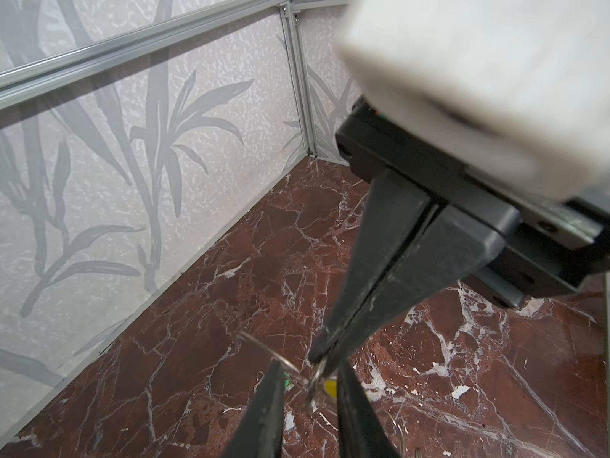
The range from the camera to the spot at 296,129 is 82.8 cm.
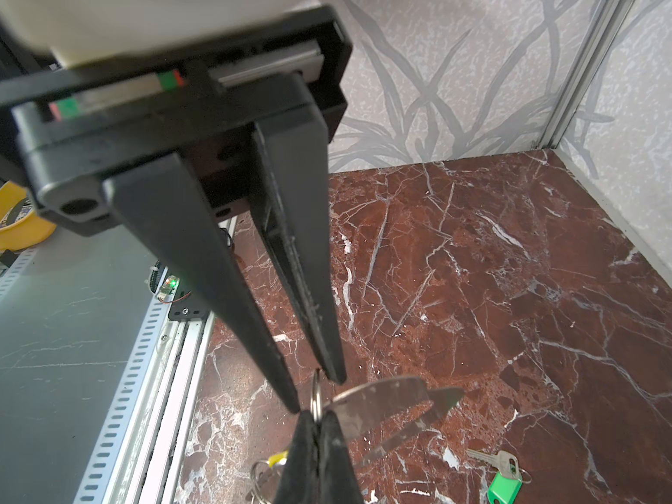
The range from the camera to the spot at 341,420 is 10.9 cm.
